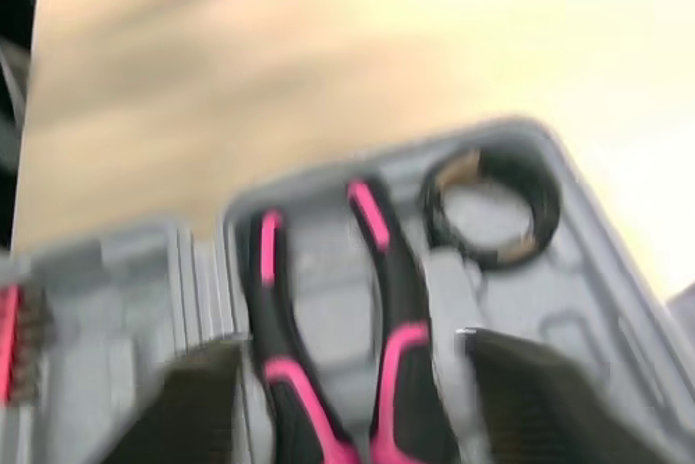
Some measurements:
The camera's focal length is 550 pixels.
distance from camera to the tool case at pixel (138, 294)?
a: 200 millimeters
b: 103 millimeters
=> a
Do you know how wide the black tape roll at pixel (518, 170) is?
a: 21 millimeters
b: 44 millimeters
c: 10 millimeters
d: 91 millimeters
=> b
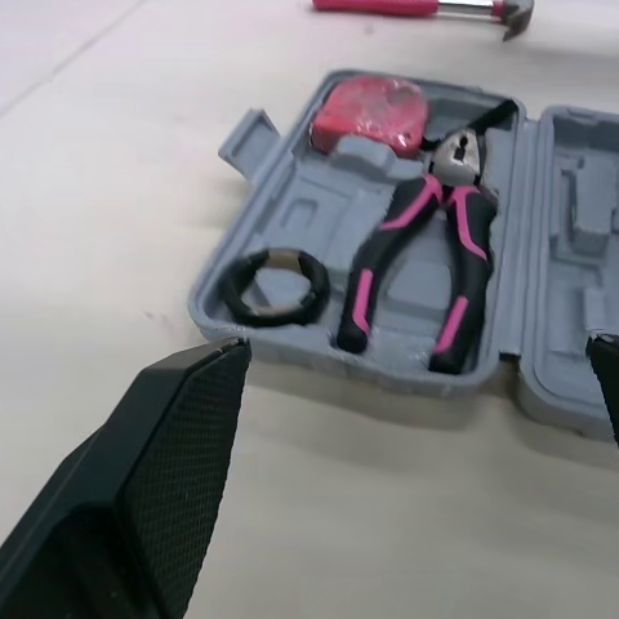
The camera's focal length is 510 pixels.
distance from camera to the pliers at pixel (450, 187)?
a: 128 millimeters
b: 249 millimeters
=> b
